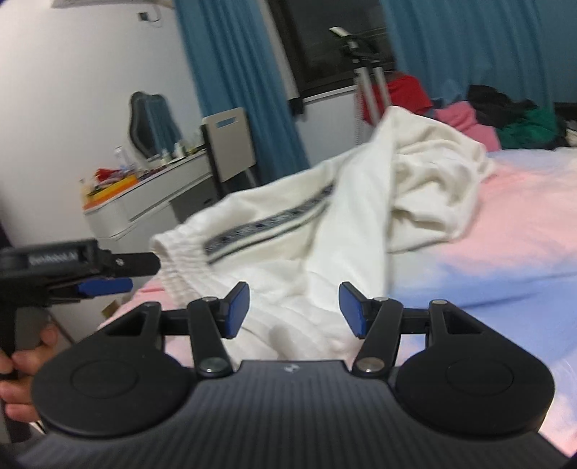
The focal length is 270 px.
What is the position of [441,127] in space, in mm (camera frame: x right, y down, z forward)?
(277, -185, 428)

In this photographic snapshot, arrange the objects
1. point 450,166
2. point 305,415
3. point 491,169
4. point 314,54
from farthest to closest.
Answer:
1. point 314,54
2. point 491,169
3. point 450,166
4. point 305,415

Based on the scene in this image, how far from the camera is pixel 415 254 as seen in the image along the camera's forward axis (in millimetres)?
350

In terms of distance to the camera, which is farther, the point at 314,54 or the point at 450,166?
the point at 314,54

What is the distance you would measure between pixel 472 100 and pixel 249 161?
1.432m

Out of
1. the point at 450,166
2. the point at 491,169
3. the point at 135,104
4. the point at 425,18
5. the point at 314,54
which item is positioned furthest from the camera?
the point at 314,54

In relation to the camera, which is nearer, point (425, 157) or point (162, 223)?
point (425, 157)

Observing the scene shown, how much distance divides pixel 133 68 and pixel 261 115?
3.509ft

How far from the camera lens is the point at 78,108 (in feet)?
3.666

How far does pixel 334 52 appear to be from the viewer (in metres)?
1.643

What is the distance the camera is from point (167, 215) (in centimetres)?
134.5

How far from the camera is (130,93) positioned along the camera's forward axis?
145.0 cm

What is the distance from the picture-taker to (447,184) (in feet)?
1.147

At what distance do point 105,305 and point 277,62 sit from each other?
2.003 m

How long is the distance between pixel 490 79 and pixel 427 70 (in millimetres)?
430

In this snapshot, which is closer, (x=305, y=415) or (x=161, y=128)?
(x=305, y=415)

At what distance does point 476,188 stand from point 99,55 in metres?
2.111

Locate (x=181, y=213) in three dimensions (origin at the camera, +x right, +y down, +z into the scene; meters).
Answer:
(-0.802, -0.090, 1.786)

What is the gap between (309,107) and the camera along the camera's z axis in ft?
6.052

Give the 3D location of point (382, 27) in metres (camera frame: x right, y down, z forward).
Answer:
(0.589, -1.337, 1.370)

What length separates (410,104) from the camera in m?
1.197

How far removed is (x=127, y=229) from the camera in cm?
112.6

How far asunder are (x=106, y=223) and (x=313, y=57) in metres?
1.768
